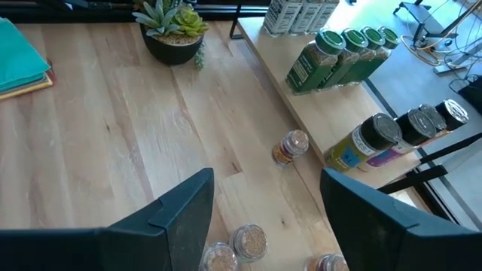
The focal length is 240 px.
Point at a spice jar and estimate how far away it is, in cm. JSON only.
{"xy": [291, 147], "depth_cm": 35.7}
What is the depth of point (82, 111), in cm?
33.7
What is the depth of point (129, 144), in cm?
33.5
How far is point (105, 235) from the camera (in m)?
0.037
